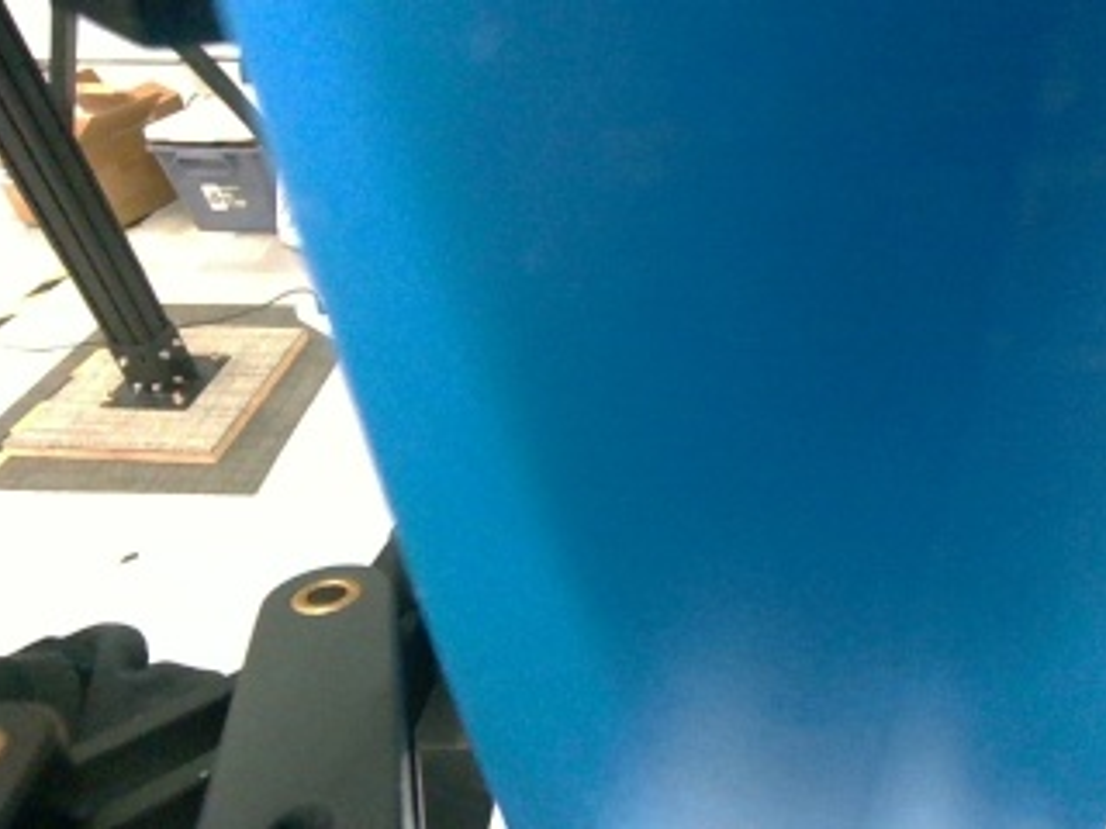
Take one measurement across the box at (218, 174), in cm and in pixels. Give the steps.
True span ≈ 41.2 cm
Opposite edges: (187, 111), (245, 228)
Span in the image = √((245 − 187)² + (228 − 111)²) = 131 px
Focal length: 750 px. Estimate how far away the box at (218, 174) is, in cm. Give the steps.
Depth = focal length × true span / span in the image = 750 × 41.2 / 131 = 235.9 cm
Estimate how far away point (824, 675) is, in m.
0.06
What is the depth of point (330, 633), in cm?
7.5
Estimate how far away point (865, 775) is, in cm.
6.9
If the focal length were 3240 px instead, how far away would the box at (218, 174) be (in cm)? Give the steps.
Depth = focal length × true span / span in the image = 3240 × 41.2 / 131 = 1019.0 cm
